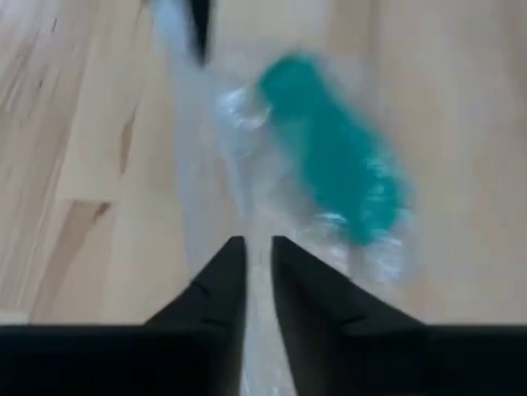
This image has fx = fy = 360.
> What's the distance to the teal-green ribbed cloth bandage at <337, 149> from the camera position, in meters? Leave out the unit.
0.237
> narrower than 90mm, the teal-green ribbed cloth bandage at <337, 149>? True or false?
true
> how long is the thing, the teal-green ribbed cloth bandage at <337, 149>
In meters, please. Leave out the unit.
0.139
